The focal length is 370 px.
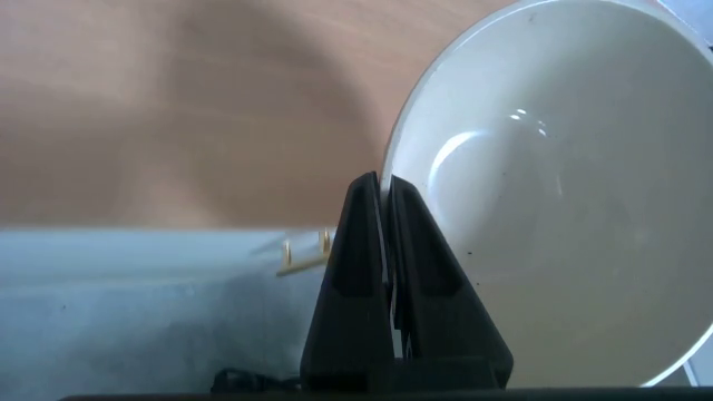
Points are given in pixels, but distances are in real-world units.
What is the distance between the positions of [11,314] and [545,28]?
0.912 m

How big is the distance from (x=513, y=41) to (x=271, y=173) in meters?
0.126

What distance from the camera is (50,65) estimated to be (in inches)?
5.55

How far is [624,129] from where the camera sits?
0.153 metres

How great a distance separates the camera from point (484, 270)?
6.66 inches

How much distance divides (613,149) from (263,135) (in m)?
0.164

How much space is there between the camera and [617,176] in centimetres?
16.0

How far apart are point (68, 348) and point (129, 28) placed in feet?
2.542

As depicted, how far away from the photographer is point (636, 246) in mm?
155

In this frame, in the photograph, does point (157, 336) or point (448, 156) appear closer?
point (448, 156)

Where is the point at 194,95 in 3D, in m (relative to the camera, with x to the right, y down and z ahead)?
(-0.077, -0.053, 0.172)

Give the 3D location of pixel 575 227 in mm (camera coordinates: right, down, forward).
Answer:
(104, 10, 168)

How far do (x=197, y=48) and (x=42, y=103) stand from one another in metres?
0.068

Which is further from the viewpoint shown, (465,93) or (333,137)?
(333,137)

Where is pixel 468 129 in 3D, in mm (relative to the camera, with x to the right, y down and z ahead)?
(51, -34, 162)

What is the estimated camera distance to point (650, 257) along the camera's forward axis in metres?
0.151

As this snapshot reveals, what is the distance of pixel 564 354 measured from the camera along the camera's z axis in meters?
0.146

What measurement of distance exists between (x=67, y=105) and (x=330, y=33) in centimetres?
14.1

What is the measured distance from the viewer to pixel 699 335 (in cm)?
13.0

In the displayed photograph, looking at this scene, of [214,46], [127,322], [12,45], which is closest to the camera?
[12,45]

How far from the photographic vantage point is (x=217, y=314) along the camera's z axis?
0.843 metres

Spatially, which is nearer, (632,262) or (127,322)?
(632,262)

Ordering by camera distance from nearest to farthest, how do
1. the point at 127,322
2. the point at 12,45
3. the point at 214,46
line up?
the point at 12,45
the point at 214,46
the point at 127,322
